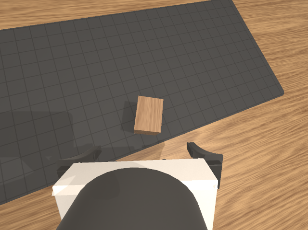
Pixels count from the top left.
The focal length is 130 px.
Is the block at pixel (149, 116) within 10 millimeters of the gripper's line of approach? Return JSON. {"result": false}
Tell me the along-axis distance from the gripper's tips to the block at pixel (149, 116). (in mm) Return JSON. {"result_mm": 20}
